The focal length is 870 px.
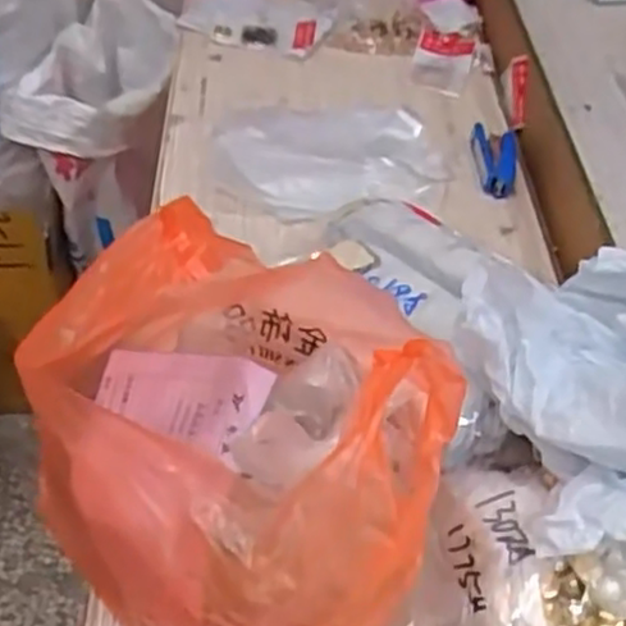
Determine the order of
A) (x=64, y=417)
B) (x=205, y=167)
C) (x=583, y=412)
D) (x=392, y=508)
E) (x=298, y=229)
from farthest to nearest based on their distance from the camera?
1. (x=205, y=167)
2. (x=298, y=229)
3. (x=583, y=412)
4. (x=64, y=417)
5. (x=392, y=508)

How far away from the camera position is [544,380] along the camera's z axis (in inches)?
24.48

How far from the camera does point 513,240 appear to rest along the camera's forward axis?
3.138ft

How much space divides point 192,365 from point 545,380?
0.828 ft

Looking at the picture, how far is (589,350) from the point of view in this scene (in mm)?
641

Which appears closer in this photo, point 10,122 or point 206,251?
point 206,251

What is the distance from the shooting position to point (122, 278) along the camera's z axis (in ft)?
1.627

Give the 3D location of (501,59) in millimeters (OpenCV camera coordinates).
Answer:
(271, -361, 1274)

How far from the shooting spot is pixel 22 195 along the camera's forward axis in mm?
1399

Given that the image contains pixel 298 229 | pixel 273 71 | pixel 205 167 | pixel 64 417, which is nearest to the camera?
pixel 64 417

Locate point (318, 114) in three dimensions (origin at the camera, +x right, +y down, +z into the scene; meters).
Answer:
(0.008, -0.238, 1.084)

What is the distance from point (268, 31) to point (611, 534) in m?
0.871

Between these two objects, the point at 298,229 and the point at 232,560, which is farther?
the point at 298,229

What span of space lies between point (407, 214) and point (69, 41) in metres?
0.851

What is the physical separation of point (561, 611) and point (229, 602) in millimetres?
230

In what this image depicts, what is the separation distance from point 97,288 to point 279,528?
0.551 ft

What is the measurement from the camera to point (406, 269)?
752 millimetres

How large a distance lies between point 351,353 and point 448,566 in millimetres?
170

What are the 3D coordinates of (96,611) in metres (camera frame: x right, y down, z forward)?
(-0.152, 0.209, 0.604)

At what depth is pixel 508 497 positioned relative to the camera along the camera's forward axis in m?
0.616

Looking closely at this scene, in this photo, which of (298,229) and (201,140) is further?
(201,140)

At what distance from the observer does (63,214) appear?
1430mm

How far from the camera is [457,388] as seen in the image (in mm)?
500
